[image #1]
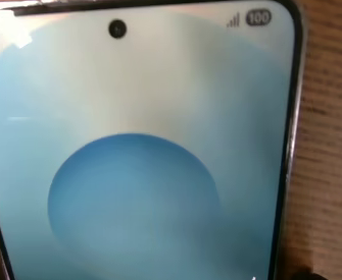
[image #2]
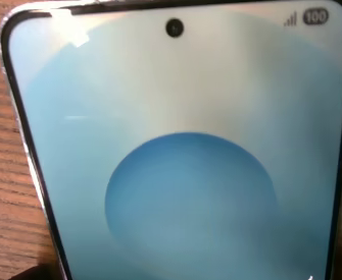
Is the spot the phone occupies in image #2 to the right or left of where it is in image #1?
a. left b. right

b. right

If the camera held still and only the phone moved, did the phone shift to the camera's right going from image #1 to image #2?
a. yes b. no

a. yes

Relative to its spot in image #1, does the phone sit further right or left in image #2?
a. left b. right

b. right

